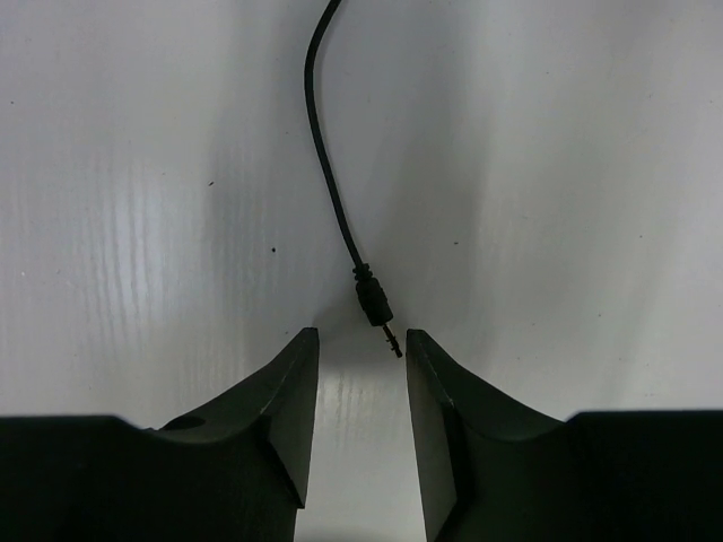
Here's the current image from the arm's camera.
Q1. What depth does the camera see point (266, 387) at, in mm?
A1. 95 mm.

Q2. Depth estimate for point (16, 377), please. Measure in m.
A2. 0.151 m.

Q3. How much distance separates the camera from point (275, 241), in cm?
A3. 14.3 cm.

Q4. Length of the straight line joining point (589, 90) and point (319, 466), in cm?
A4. 15.8 cm.

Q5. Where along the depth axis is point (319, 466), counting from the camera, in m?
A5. 0.166 m.

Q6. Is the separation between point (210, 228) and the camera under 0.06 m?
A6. No.

